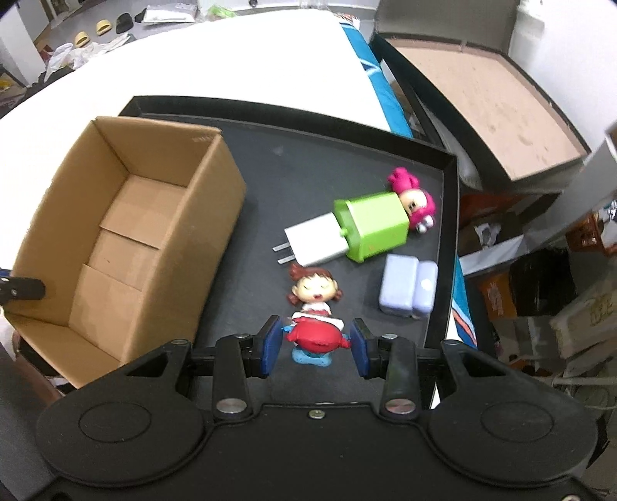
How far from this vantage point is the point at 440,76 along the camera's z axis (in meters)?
0.41

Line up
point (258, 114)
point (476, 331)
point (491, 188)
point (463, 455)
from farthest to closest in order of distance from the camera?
point (476, 331)
point (491, 188)
point (258, 114)
point (463, 455)

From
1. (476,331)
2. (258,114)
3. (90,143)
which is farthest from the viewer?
(476,331)

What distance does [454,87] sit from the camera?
40.3cm

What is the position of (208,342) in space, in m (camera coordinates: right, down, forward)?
(-0.095, 0.077, 0.234)

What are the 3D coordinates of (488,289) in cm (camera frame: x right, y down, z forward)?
(43.2, 8.7, 62.4)

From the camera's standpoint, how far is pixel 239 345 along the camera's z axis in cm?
9.2

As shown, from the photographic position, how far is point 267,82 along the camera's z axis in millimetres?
335

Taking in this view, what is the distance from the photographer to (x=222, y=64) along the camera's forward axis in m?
0.34

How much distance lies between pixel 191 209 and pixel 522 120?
589 millimetres

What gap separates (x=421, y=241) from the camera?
28.0 centimetres

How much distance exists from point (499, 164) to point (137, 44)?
644 millimetres

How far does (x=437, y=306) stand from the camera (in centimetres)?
25.1

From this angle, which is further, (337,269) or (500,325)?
(500,325)

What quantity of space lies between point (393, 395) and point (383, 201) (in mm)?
197

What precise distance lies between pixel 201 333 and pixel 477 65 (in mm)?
709

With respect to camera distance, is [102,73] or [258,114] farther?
[102,73]

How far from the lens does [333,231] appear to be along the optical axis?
9.95 inches

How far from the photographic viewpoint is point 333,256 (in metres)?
0.26

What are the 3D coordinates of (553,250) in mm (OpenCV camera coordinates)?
(548, -10, 497)

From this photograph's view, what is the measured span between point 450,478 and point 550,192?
1.866 ft

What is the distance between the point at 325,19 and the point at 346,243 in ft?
1.44

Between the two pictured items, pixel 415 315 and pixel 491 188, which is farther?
pixel 491 188
